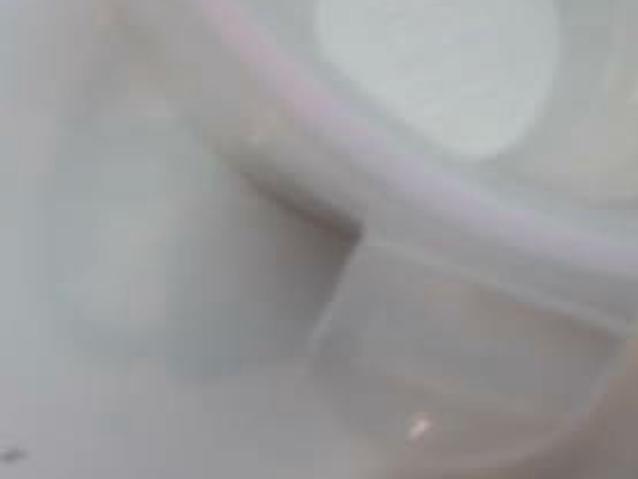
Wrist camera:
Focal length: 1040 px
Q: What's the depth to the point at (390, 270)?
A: ~7.6 inches.
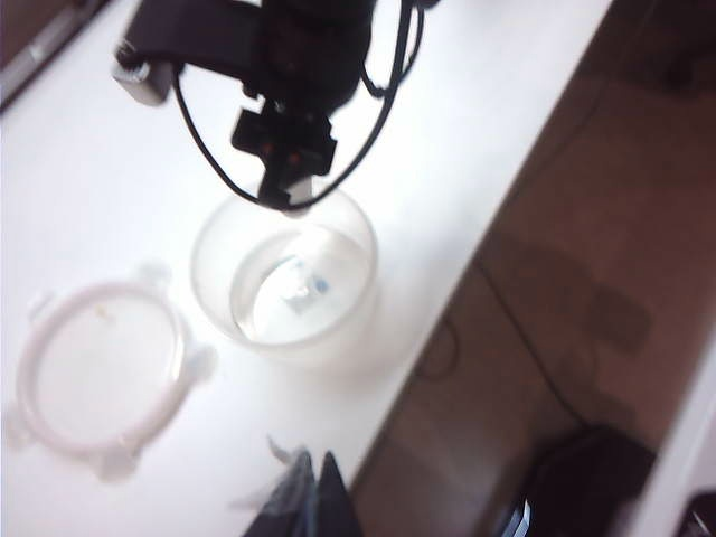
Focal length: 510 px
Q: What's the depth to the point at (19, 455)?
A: ~17.6 inches.
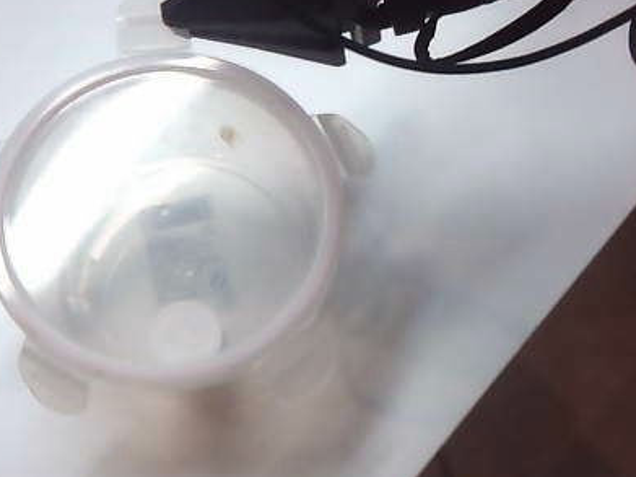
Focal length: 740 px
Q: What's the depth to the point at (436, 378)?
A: ~15.6 inches.
